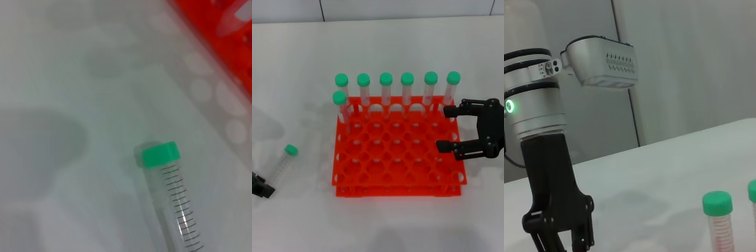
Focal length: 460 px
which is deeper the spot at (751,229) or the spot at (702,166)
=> the spot at (702,166)
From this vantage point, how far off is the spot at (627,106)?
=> 2.709 metres
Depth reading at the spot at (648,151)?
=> 0.833 metres
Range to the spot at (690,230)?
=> 0.556 metres
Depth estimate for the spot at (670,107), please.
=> 2.092 metres
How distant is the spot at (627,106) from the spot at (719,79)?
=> 1.179 metres
